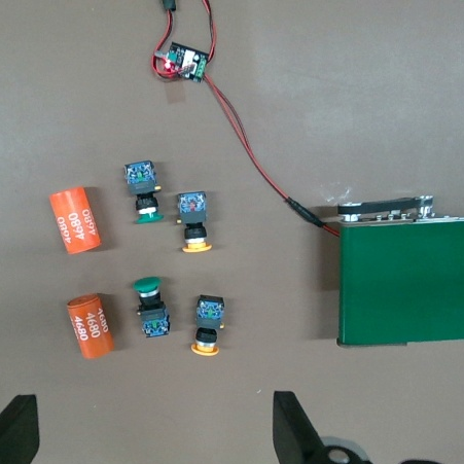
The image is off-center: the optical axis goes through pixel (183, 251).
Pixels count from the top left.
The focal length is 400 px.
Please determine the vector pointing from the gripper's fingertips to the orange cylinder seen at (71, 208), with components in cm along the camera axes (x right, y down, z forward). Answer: -13.1, -11.7, 34.1
